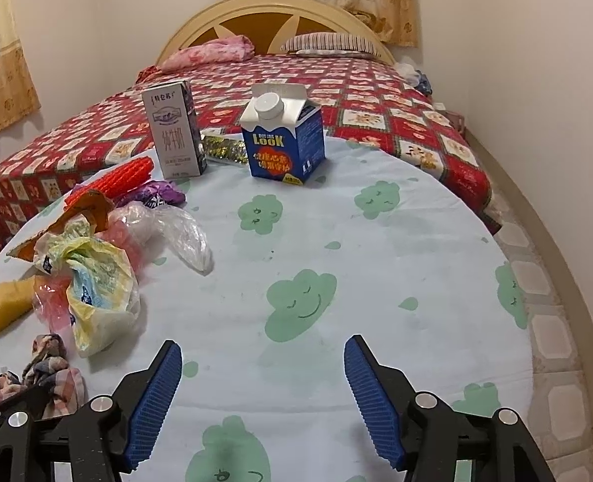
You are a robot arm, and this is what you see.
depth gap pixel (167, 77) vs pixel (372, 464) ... 60 inches
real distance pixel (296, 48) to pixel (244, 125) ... 73 inches
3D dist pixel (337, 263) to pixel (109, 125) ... 34 inches
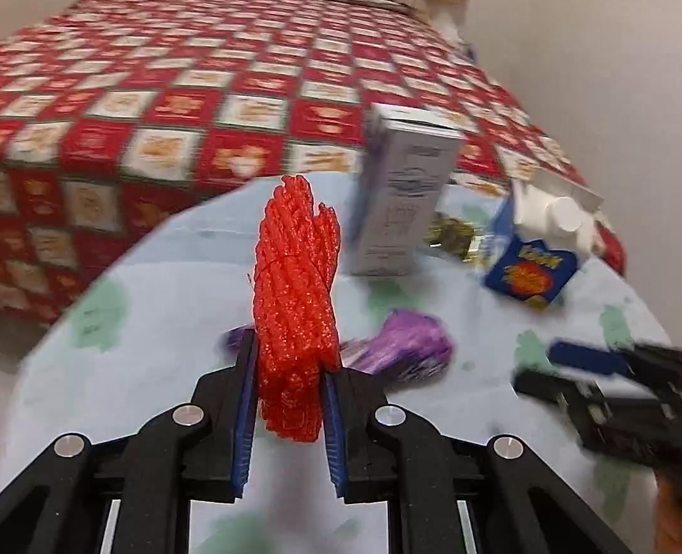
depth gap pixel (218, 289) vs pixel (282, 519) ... 3 inches
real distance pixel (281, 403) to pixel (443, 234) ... 11 inches
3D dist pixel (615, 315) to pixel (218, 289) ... 15 inches
